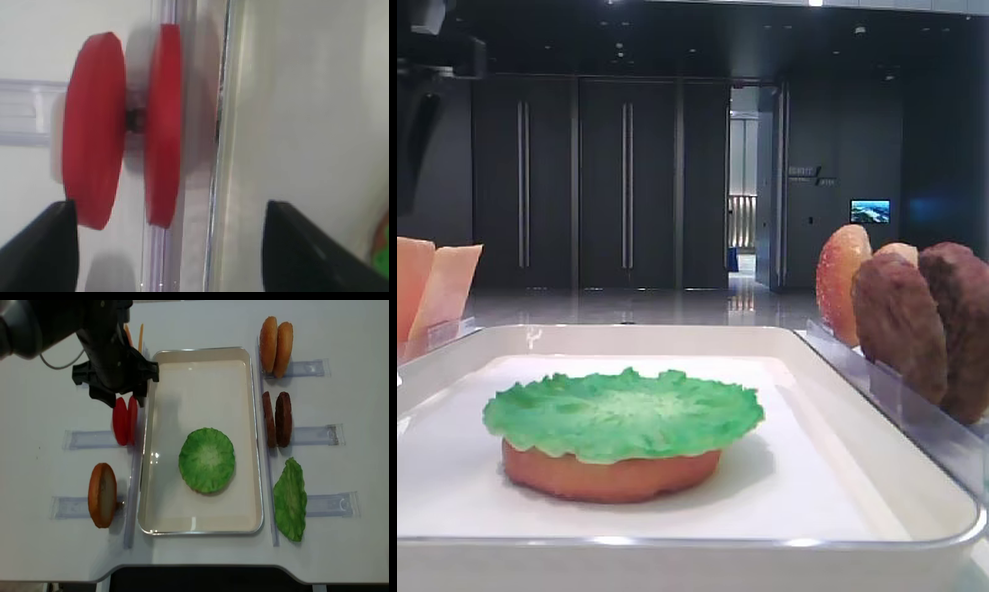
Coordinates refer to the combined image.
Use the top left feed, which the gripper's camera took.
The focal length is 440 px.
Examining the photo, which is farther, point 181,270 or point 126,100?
point 181,270

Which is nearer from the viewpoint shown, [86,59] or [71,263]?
[71,263]

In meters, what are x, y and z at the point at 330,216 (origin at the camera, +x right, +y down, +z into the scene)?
(0.070, 0.036, 0.239)

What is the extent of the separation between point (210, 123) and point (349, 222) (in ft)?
0.29

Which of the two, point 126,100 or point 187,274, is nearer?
point 126,100

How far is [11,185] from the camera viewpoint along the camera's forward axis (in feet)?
0.79

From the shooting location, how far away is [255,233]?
243 mm

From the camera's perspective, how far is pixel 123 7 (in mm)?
214

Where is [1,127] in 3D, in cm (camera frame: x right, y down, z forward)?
(-10.4, -1.0, 23.2)

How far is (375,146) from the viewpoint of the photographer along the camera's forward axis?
0.750ft

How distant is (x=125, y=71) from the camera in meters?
0.21

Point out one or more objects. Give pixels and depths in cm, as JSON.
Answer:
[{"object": "slices", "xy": [95, 137], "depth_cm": 15.3}, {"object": "tray wall", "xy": [238, 100], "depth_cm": 22.4}]

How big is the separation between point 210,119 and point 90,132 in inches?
3.54

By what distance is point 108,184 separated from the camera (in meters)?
0.18

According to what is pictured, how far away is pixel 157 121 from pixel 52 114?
102 mm

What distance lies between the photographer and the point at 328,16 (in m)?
0.21

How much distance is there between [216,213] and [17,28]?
14.1cm

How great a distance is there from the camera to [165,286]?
0.817ft
